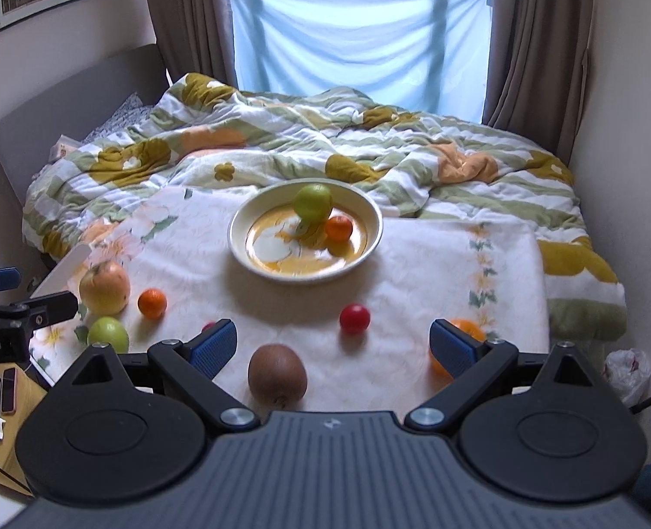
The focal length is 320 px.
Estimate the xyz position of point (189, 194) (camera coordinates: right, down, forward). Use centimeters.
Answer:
(-23.9, -12.1, 52.4)

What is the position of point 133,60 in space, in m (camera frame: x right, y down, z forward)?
(-0.991, -1.023, 1.185)

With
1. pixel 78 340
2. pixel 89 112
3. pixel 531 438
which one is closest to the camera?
pixel 531 438

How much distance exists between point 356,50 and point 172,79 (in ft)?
3.37

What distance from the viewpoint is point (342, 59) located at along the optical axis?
1338 millimetres

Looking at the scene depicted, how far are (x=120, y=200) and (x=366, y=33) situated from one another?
4.143 feet

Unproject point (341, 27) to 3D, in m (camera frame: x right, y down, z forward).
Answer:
(0.073, -1.112, 1.225)

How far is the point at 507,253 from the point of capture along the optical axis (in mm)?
389

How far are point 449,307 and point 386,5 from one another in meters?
1.42

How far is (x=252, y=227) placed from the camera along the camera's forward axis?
436 millimetres

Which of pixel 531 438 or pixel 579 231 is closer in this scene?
pixel 531 438

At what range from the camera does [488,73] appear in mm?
1084

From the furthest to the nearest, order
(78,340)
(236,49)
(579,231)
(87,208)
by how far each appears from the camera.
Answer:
(236,49) > (87,208) > (579,231) > (78,340)

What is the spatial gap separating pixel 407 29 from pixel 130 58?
4.501ft

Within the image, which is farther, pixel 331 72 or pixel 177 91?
pixel 331 72

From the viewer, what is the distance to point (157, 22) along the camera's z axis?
118.2cm

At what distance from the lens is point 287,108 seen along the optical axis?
1.01m

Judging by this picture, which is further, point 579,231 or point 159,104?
point 159,104

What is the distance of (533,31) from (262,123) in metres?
1.12

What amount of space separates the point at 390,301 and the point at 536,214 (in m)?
0.62

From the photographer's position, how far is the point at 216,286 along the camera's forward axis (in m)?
0.38

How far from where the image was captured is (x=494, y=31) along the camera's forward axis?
919 mm

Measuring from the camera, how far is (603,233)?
751 mm
